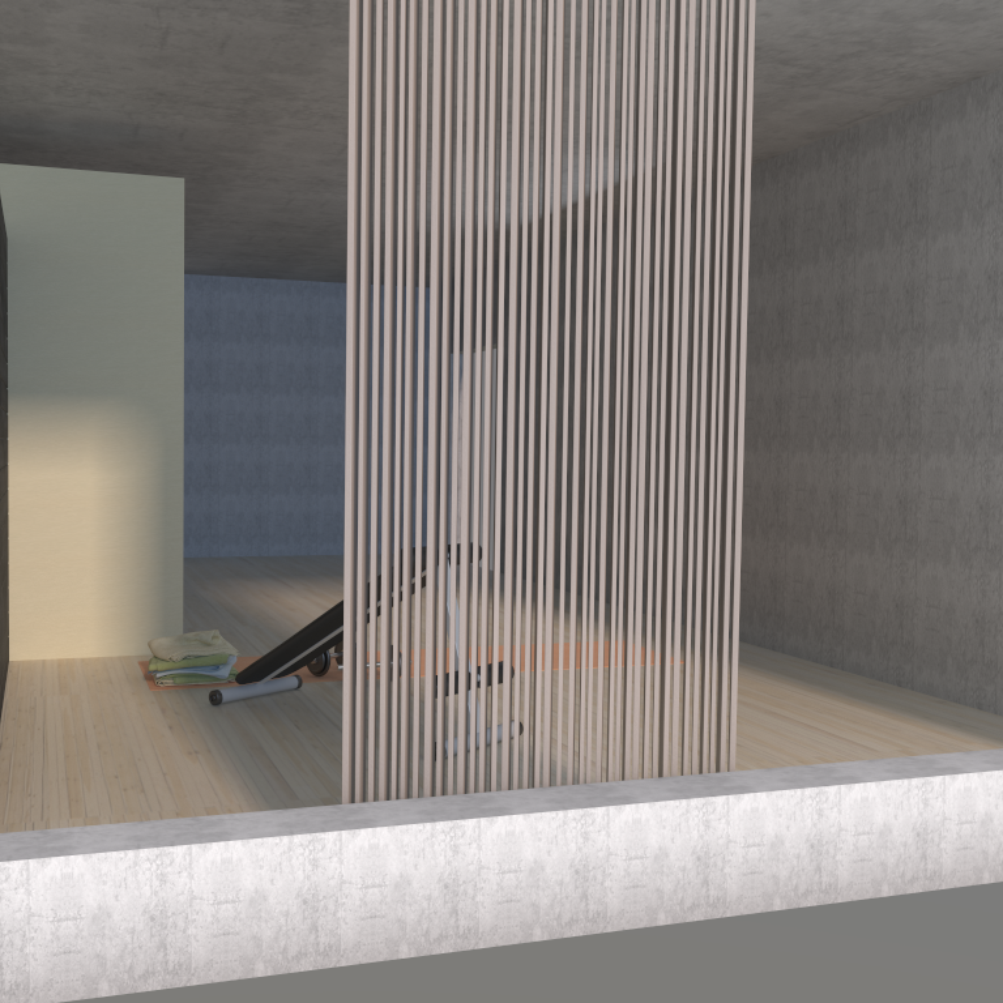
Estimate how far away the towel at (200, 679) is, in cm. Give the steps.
Edge pixels: (154, 681), (234, 676)
Real size ≈ 38.5 cm
Apparent size = √((234 − 154)² + (681 − 676)²) = 80 px
Focal length ≈ 1160 px
Depth = focal length × real size / apparent size = 1160 × 38.5 / 80 = 558.2 cm
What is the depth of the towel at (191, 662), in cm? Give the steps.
Edge pixels: (148, 665), (233, 661)
Real size ≈ 40.7 cm
Apparent size = √((233 − 148)² + (665 − 661)²) = 85 px
Depth = focal length × real size / apparent size = 1160 × 40.7 / 85 = 555.4 cm
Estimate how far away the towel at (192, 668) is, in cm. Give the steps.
Edge pixels: (148, 664), (234, 664)
Real size ≈ 40.7 cm
Apparent size = 234 − 148 = 86 px
Depth = focal length × real size / apparent size = 1160 × 40.7 / 86 = 549.0 cm
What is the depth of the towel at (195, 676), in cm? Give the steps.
Edge pixels: (154, 680), (236, 672)
Real size ≈ 39.5 cm
Apparent size = √((236 − 154)² + (680 − 672)²) = 82 px
Depth = focal length × real size / apparent size = 1160 × 39.5 / 82 = 558.8 cm
